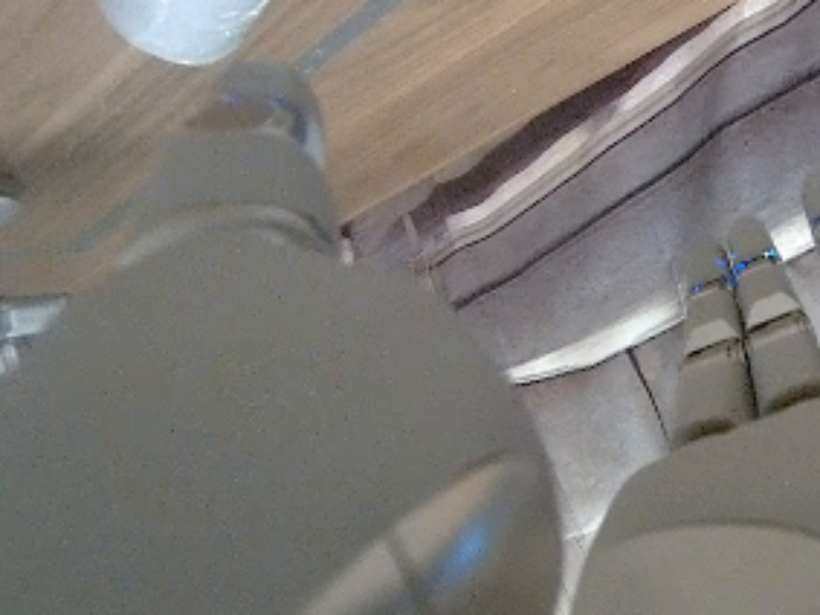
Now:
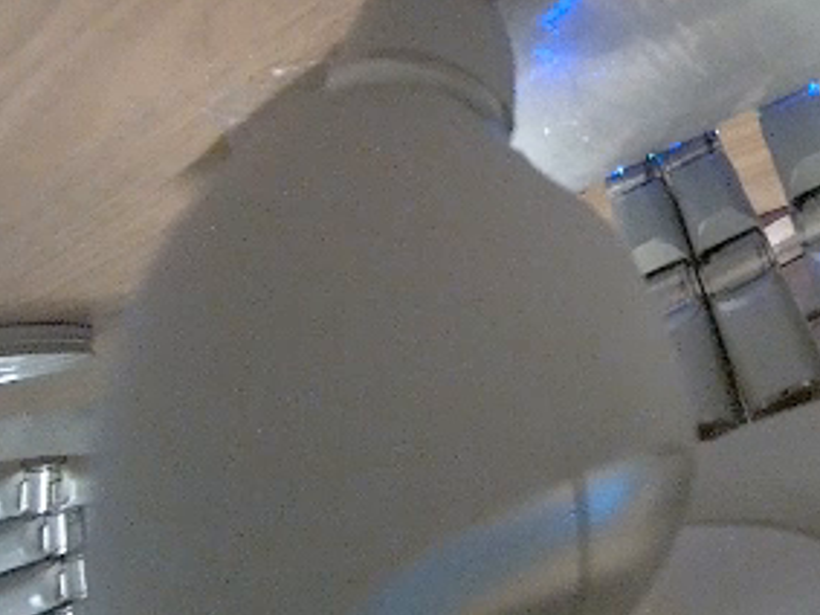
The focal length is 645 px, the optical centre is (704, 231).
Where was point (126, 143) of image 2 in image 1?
out of view
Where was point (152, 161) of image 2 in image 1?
out of view
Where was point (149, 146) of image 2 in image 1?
out of view
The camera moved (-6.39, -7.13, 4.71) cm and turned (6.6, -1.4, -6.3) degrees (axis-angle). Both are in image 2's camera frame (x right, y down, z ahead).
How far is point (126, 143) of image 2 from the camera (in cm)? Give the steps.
Same point in image 1: out of view, so can't triangulate
Depth ≈ 15.9 cm
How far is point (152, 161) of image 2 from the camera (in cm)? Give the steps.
Same point in image 1: out of view, so can't triangulate
Depth ≈ 17.1 cm
